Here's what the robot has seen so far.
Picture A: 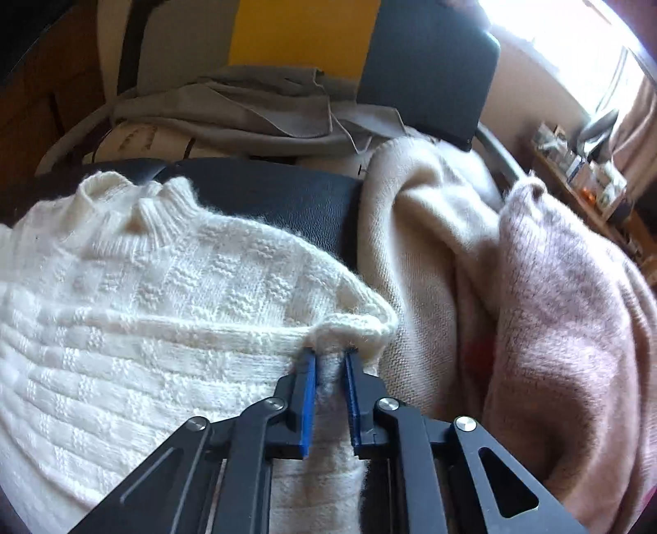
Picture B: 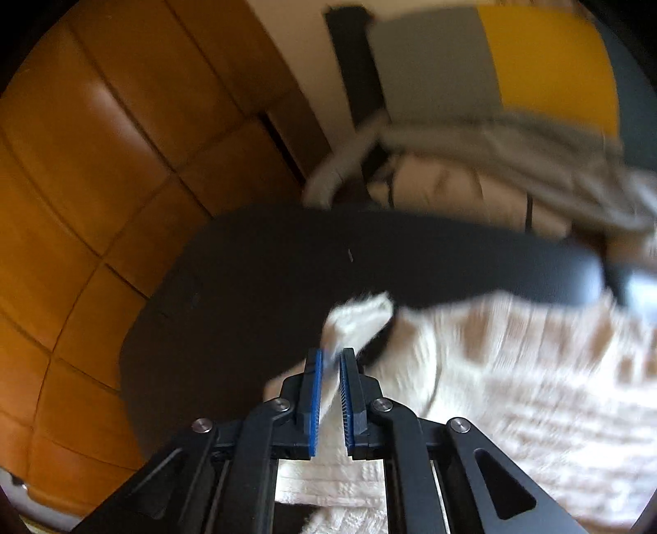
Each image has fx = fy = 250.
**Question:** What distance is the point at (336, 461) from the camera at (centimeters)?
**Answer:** 19.3

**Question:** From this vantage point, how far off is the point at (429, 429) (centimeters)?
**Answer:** 6.4

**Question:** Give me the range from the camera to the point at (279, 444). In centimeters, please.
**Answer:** 6.0

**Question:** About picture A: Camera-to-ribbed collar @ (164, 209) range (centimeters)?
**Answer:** 13.9

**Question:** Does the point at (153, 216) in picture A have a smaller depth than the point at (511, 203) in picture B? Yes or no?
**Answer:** yes

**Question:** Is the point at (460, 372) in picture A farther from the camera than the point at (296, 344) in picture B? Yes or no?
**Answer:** no

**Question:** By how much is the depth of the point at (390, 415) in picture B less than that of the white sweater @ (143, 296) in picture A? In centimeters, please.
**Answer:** 4.8

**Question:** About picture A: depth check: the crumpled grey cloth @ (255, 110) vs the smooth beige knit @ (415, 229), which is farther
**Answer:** crumpled grey cloth

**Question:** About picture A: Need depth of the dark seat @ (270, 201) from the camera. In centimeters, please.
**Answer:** 19.1

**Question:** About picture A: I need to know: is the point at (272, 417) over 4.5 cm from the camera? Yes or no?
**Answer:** yes

